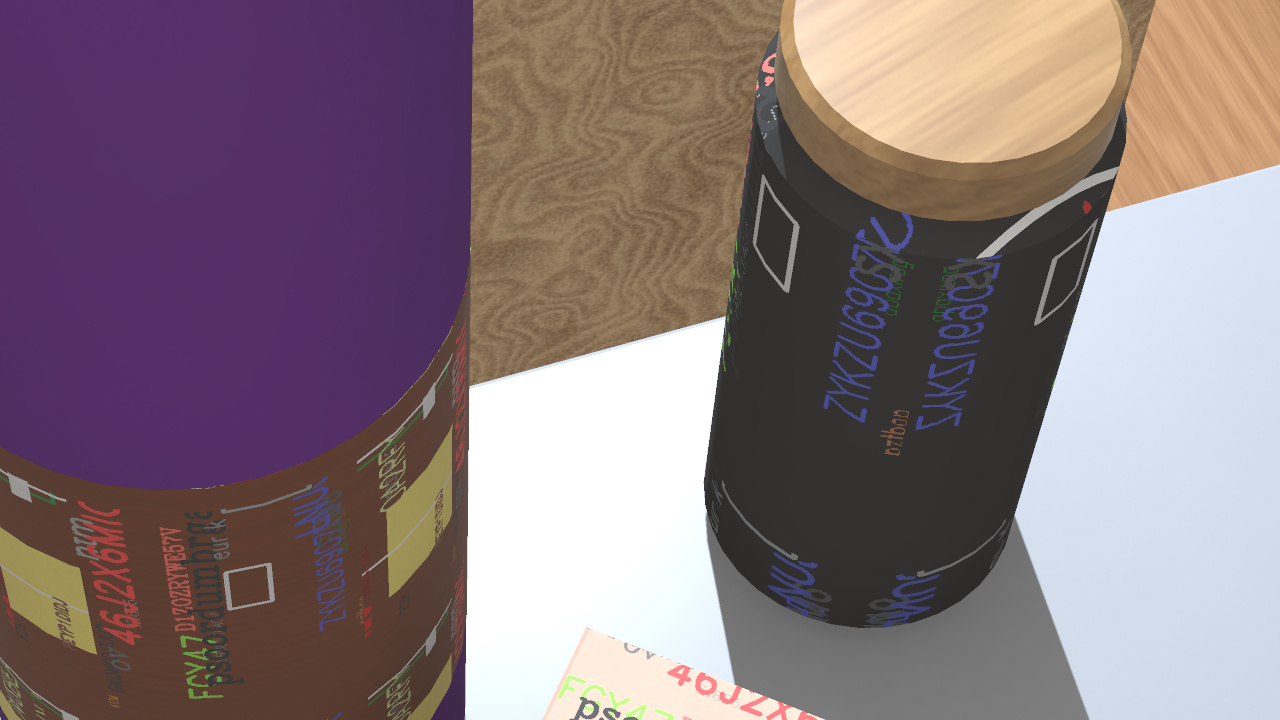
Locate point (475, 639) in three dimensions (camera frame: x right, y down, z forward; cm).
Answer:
(-3.2, 5.5, 61.2)

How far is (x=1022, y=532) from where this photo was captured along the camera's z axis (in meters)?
0.63

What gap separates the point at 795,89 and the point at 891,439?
0.08 meters

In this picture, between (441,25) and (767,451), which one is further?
(767,451)

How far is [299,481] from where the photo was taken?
455mm

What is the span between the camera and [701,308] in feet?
4.42

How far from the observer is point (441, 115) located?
41.8 cm

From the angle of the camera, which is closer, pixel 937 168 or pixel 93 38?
pixel 93 38

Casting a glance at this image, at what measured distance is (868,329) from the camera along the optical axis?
1.728ft

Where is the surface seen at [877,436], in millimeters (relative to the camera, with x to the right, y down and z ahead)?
(42, 14, 553)

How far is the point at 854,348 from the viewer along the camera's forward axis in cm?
53.3

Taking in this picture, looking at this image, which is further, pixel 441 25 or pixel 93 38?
pixel 441 25

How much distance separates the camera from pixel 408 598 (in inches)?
20.09

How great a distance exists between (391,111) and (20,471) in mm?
93

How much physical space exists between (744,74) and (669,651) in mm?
627

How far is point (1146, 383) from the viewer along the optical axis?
2.145 feet

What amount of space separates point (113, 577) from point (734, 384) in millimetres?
146
